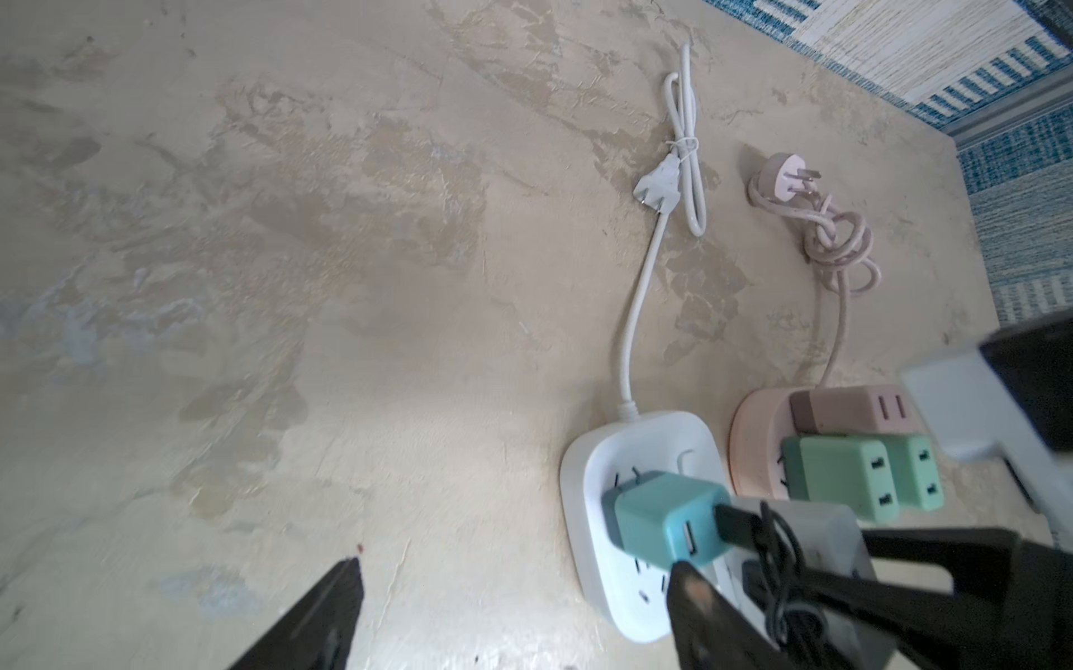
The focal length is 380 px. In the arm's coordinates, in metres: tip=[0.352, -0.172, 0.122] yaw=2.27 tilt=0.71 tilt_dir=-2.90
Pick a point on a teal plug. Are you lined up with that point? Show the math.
Teal plug: at (661, 508)
Going straight down, the gripper lands at: (435, 462)
Offset right in the picture: about 0.086 m
Offset up in the picture: about -0.012 m
Picture right, in the arm's axes = (cos(yaw), sin(yaw)) = (cos(2.27), sin(2.27)) = (-0.644, 0.765)
Picture up, in the arm's axes = (-sin(yaw), cos(yaw)) = (-0.765, -0.644)
Move = offset right * picture right + offset up * picture up = 0.086 * (-0.644, 0.765) + (-0.012) * (-0.765, -0.644) = (-0.046, 0.074) m
Goal = tip + move = (0.352, -0.172) + (-0.046, 0.074) = (0.306, -0.098) m
Length of the move = sqrt((-0.046)^2 + 0.074^2) = 0.087 m
Lined up (within 0.02 m)? 0.087 >= 0.02, so no
